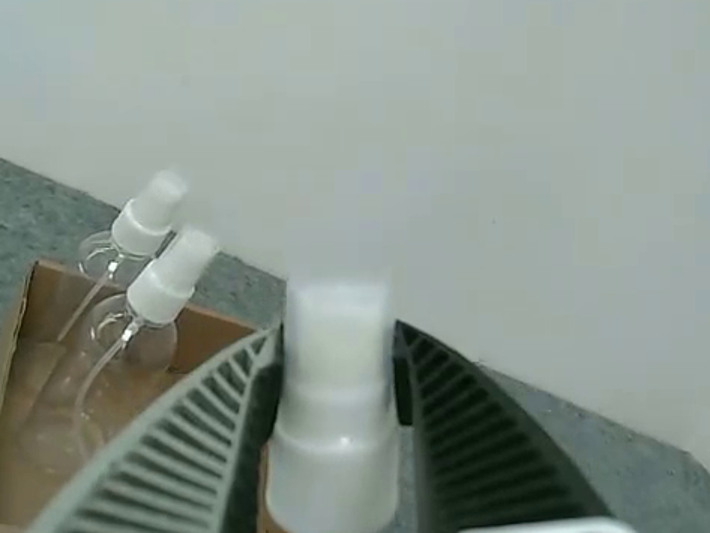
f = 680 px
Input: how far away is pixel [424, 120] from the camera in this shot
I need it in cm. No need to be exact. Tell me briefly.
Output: 55 cm or so.
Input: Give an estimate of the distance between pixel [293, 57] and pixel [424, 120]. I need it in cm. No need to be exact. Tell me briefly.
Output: roughly 12 cm
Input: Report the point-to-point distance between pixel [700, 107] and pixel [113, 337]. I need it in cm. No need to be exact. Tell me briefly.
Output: Roughly 51 cm.
